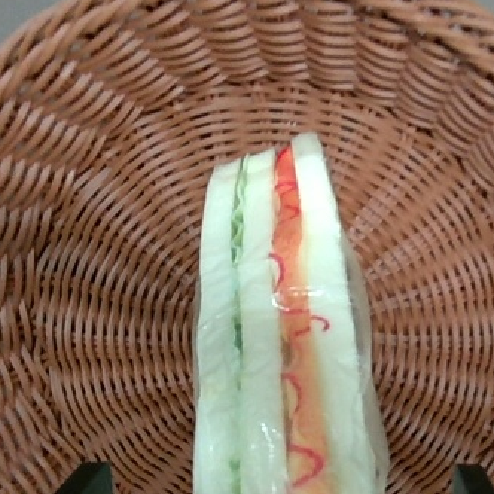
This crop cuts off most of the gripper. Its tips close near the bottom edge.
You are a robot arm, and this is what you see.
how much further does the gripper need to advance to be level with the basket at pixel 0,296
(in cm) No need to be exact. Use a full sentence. The fingertips would draw level with the basket at pixel 0,296 after a forward move of 9 centimeters.
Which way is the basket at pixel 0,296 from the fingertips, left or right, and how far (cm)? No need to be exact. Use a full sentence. To line the gripper up with the basket at pixel 0,296, it needs to move 13 centimeters left.
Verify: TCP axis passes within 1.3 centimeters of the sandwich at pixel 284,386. Nope
